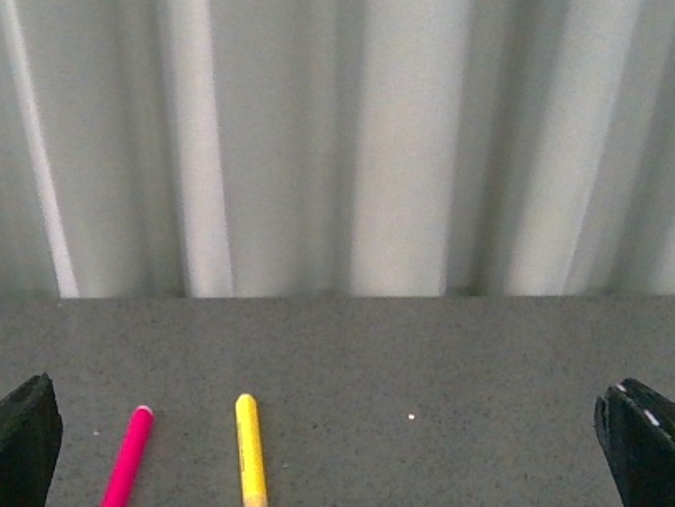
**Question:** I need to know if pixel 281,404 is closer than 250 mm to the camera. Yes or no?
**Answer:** no

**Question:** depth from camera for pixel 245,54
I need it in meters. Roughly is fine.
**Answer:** 0.53 m or so.

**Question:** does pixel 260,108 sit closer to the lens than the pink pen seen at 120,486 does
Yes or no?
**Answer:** no

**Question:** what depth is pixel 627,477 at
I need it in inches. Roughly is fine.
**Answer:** Roughly 4 in from the viewpoint.

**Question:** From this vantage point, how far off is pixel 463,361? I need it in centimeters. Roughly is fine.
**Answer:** About 57 cm.

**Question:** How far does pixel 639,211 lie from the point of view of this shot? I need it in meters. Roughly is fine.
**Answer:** Roughly 0.70 m from the viewpoint.

